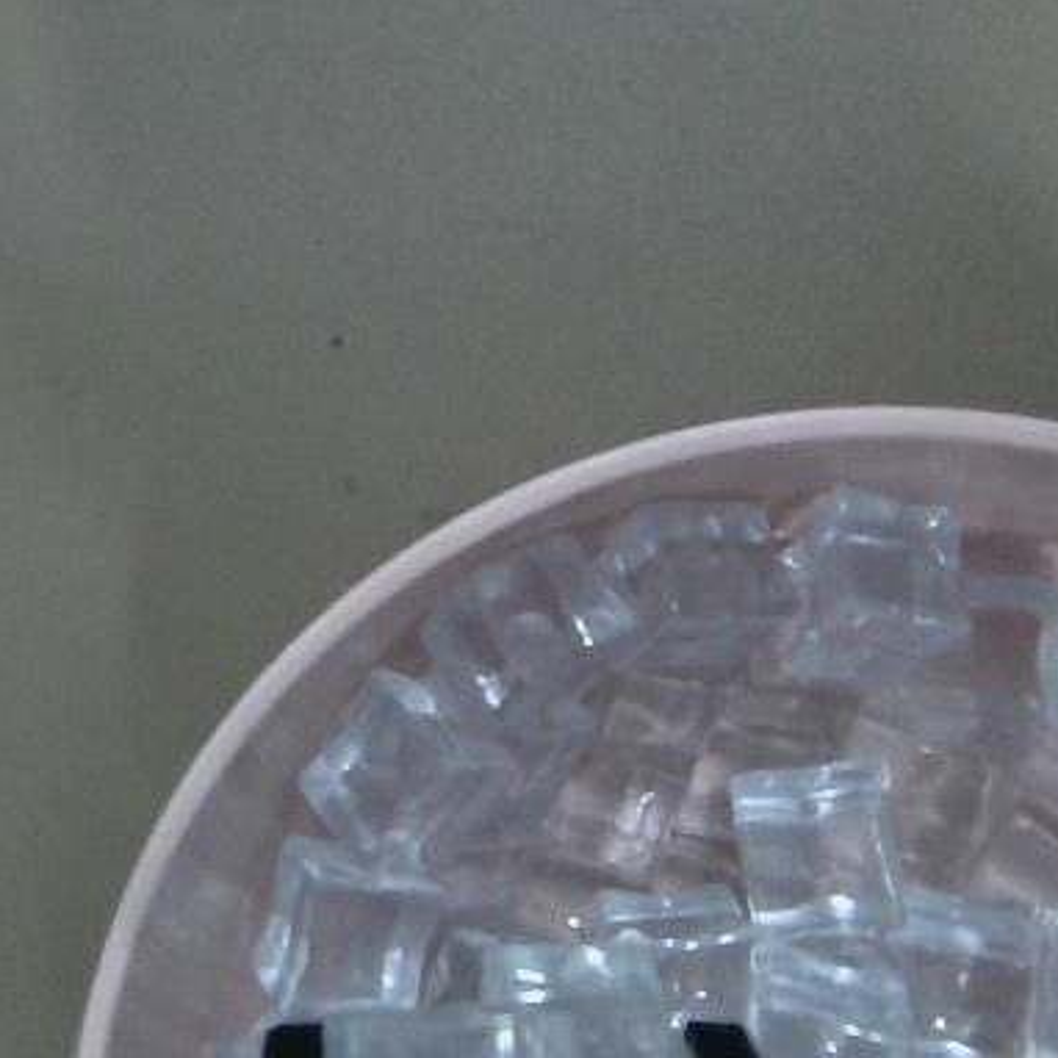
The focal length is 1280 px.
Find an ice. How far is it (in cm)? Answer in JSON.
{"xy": [815, 823], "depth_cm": 20.2}
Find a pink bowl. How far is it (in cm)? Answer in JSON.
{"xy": [175, 990], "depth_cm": 18.1}
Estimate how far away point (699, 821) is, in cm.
20.5
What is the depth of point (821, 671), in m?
0.20
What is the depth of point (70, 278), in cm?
26.0
